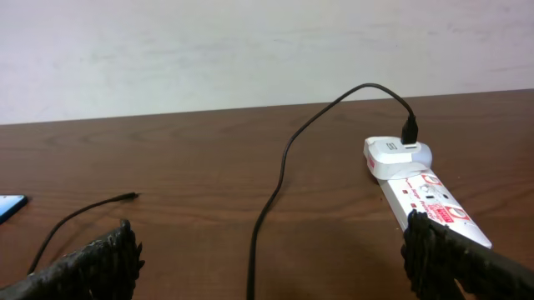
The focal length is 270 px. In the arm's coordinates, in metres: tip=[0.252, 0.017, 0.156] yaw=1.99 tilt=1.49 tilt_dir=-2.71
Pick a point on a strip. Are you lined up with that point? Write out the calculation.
Strip: pixel (421, 193)
Spot straight below the gripper: below the picture
Error right in the picture ≈ 0.162 m
Error up in the picture ≈ 0.173 m
Picture right, in the arm's axes = (cos(yaw), sin(yaw)) = (cos(1.99), sin(1.99)) = (-0.407, 0.913)
Picture up, in the arm's axes = (-sin(yaw), cos(yaw)) = (-0.913, -0.407)
Move = error right × picture right + error up × picture up = 0.162 × (-0.407, 0.913) + 0.173 × (-0.913, -0.407) = (-0.224, 0.077) m
New position = tip + move = (0.252, 0.017) + (-0.224, 0.077) = (0.028, 0.094) m
Length of the move = √((-0.224)² + 0.077²) = 0.237 m
Lined up (within 0.02 m)? 0.237 ≥ 0.02, so no
